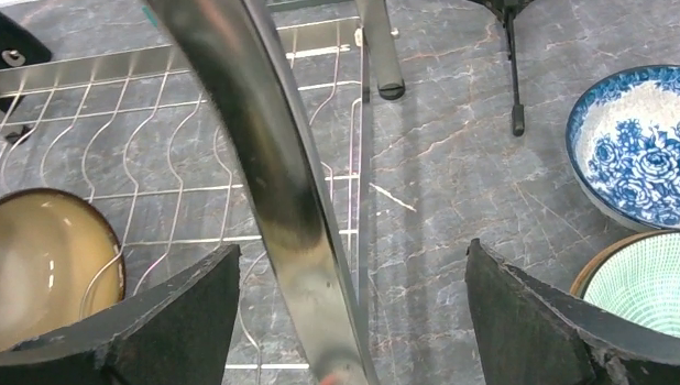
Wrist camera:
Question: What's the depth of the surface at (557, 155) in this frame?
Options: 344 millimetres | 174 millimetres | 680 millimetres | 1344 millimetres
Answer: 344 millimetres

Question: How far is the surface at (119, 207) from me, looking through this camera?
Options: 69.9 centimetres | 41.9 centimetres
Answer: 41.9 centimetres

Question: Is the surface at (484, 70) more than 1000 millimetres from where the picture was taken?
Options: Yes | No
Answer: No

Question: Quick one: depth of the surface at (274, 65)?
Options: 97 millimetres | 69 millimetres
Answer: 97 millimetres

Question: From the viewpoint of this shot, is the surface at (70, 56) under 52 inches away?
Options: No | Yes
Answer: Yes

